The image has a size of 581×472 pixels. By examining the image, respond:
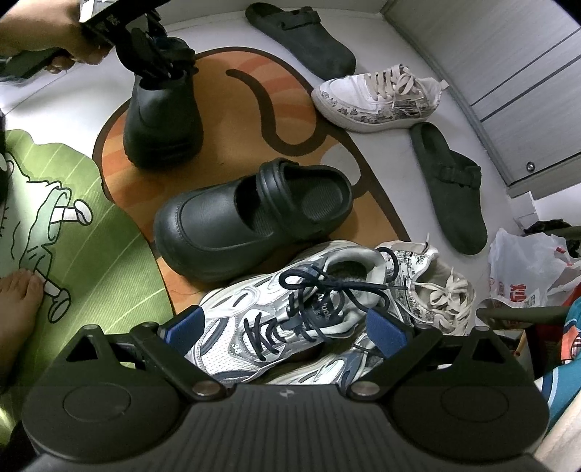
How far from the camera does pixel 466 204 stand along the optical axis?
0.426 m

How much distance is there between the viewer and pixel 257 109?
401mm

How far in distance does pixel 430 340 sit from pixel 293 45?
0.553 metres

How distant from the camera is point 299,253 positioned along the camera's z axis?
1.170 feet

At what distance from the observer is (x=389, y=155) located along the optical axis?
46.6cm

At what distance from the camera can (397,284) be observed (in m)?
0.333

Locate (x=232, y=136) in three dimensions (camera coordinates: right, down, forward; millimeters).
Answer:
(-81, -166, 379)

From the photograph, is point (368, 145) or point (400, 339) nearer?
point (400, 339)

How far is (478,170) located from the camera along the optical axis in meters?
0.404

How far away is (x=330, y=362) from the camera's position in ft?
0.898

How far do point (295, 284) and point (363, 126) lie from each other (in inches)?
13.19

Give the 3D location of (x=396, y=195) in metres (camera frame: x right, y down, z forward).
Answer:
(0.196, -0.091, 0.449)

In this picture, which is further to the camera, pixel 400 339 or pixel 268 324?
pixel 268 324

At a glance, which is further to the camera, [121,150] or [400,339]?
[121,150]

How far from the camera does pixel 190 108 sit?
0.294m

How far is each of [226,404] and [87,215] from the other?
36.4 cm

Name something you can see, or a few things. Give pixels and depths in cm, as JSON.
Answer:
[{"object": "silver running shoe", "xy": [276, 319], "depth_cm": 25.1}, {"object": "grey slippers", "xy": [301, 34], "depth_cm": 40.0}, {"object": "black clog", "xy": [162, 119], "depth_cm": 26.7}]

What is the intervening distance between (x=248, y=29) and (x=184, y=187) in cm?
41.0
